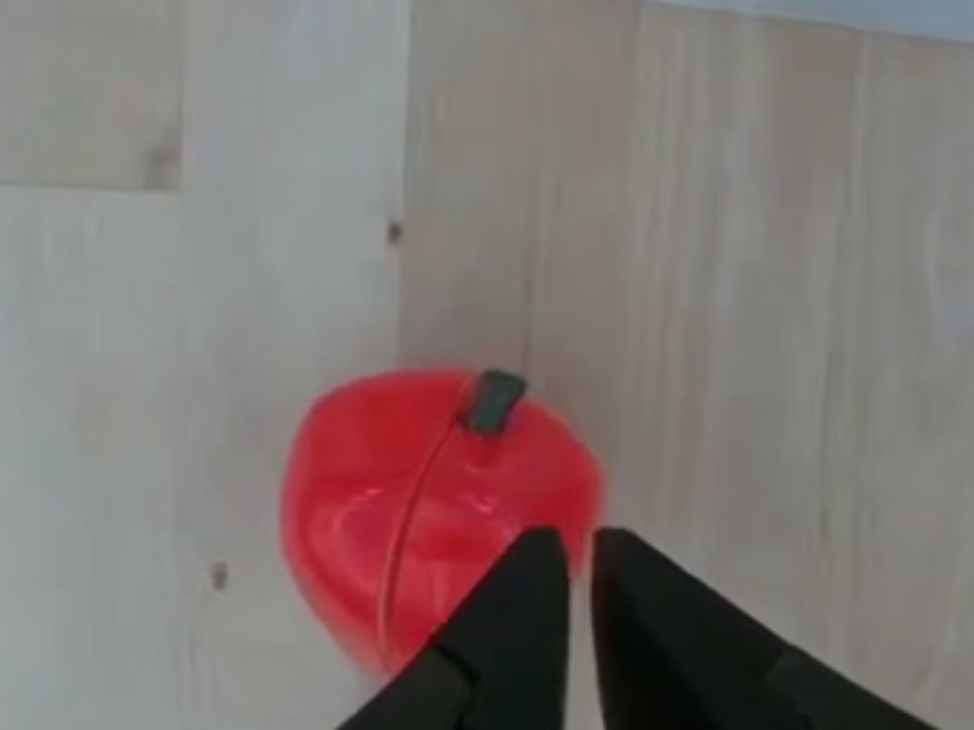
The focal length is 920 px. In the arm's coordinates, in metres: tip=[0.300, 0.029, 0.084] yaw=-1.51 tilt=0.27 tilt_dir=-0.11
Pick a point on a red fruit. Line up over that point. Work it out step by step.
Red fruit: at (426, 476)
Where the gripper would land: (546, 500)
Offset right in the image ≈ -0.021 m
Offset up in the image ≈ 0.005 m
Image right, in the arm's axes = (cos(yaw), sin(yaw)) = (cos(-1.51), sin(-1.51)) = (0.061, -0.998)
Image up, in the arm's axes = (-sin(yaw), cos(yaw)) = (0.998, 0.061)
Move = offset right * image right + offset up * image up = -0.021 * (0.061, -0.998) + 0.005 * (0.998, 0.061) = (0.004, 0.021) m
Target = tip + move = (0.300, 0.029) + (0.004, 0.021) = (0.304, 0.050) m
Length of the move = sqrt(0.004^2 + 0.021^2) = 0.021 m
Lined up already (within 0.02 m)? 0.021 >= 0.02, so no
